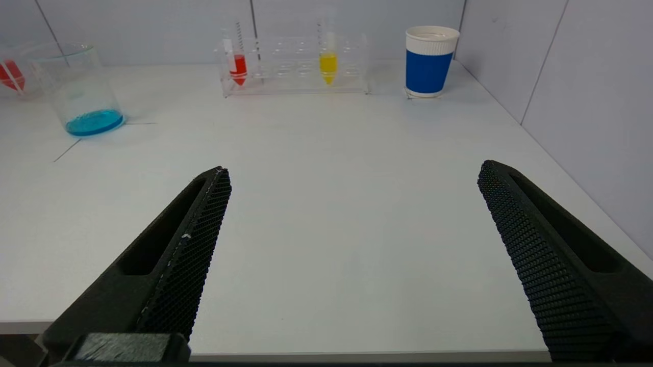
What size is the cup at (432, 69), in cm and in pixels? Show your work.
Real span ≈ 10.9 cm
Endpoints: (432, 26), (432, 97)
Apparent span = 97 - 26 = 71 px
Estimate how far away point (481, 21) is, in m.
0.562
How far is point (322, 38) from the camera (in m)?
0.560
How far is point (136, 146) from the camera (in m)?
0.427
